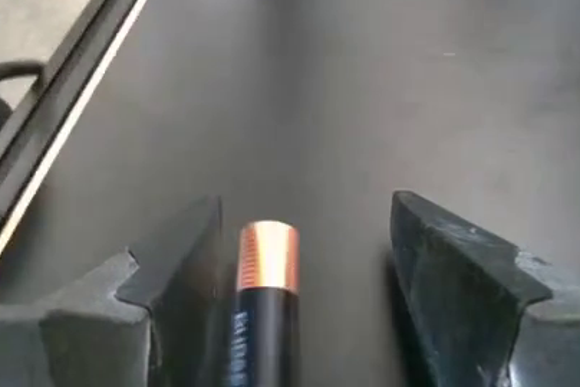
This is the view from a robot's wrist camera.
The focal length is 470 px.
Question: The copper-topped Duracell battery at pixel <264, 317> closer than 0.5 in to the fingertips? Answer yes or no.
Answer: no

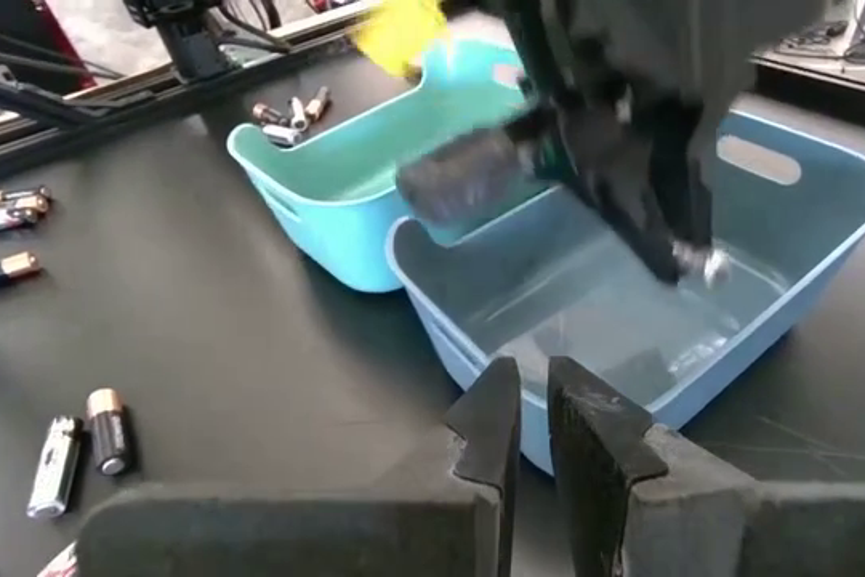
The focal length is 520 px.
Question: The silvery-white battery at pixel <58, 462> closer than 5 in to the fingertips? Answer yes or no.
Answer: no

